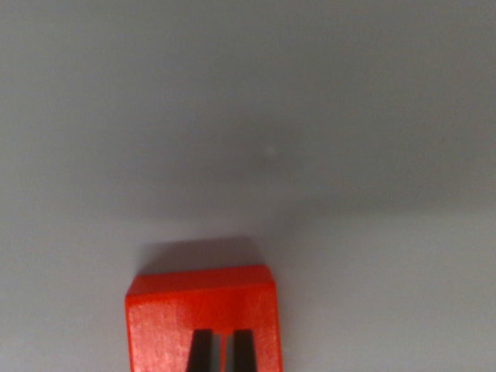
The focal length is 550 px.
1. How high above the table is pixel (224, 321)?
Its height is 2.1 centimetres.
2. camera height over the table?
It's 17.7 centimetres up.
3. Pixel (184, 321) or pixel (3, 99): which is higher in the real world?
Pixel (184, 321) is higher.
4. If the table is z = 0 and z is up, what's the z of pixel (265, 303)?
It's 2.0 centimetres up.
